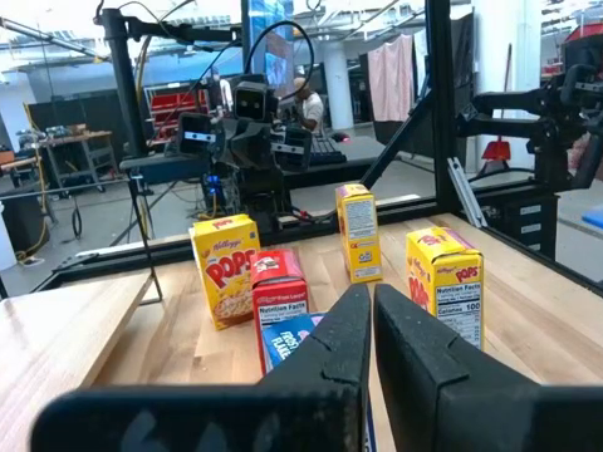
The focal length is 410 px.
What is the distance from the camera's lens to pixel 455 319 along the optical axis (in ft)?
1.005

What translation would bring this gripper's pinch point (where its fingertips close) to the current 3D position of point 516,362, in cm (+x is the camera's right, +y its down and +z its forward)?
(17.2, 10.1, 23.6)

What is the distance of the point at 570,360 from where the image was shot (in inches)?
12.87

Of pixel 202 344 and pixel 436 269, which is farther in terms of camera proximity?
pixel 202 344

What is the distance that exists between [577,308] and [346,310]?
421 millimetres

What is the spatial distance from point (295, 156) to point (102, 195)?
4.280 metres

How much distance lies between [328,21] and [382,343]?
3772 mm

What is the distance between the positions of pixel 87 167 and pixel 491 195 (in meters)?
4.114

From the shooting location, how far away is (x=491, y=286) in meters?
0.475

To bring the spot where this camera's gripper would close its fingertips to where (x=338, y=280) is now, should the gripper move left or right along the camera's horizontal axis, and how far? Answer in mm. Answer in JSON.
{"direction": "right", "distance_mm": 32}

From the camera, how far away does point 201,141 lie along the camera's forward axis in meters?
0.579

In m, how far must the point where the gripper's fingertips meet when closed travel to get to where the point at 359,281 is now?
0.452

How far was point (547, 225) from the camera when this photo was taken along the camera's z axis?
0.864m

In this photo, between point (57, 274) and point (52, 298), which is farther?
point (57, 274)

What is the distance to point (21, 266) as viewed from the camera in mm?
3315

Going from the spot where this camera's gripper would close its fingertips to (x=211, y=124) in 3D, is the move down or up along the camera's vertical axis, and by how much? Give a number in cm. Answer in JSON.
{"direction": "up", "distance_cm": 15.8}

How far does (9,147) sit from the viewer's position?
391.2cm

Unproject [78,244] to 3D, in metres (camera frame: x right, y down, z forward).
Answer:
(-1.829, 0.151, 3.492)

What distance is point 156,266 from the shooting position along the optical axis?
0.714 metres

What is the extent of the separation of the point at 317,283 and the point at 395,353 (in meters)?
0.474

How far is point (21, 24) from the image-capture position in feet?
11.692

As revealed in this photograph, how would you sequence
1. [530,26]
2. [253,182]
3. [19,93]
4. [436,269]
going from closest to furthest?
[436,269] < [253,182] < [530,26] < [19,93]

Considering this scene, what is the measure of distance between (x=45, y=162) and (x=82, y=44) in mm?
1133

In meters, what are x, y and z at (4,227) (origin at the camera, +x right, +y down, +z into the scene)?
(-2.307, 0.015, 3.338)

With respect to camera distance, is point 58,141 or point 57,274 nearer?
point 57,274

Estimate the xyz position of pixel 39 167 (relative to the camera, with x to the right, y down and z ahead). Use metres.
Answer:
(-2.370, -0.531, 3.875)

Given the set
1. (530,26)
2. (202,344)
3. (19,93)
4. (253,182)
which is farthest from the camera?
(19,93)
